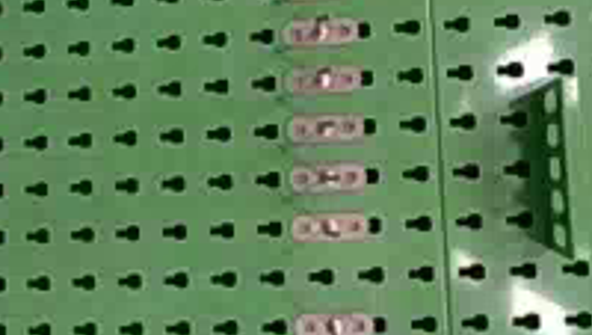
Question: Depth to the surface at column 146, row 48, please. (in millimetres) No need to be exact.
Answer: Close to 673 mm.

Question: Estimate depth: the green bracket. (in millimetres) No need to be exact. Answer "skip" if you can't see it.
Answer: It's 616 mm away.

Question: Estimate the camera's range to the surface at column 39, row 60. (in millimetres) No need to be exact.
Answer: That's 679 mm.

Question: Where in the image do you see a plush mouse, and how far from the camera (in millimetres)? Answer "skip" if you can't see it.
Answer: skip

